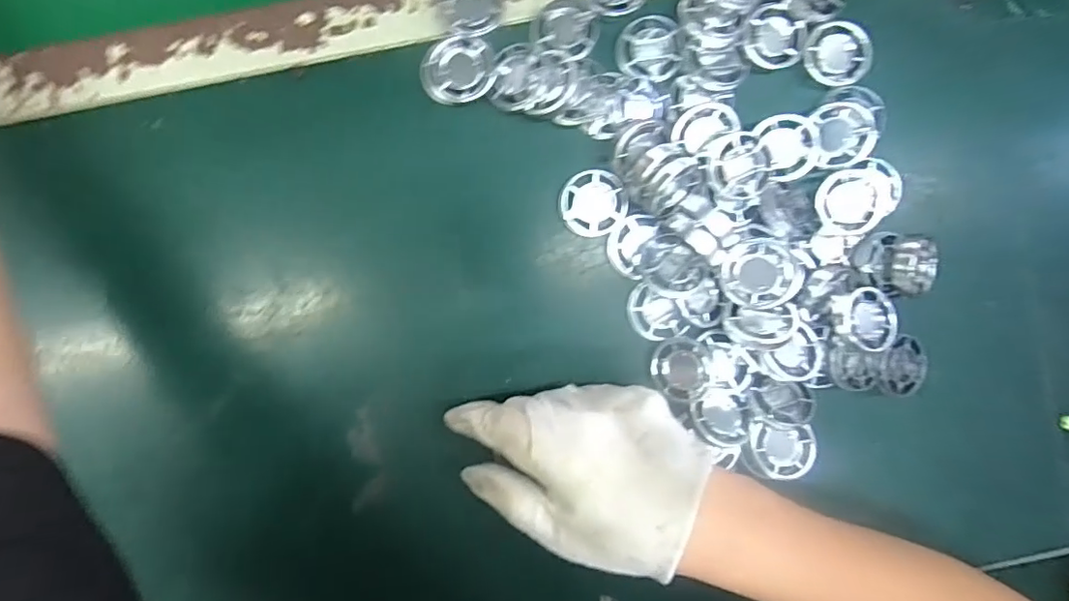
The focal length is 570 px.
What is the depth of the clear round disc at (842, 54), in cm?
34.3
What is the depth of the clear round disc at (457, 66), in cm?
34.5
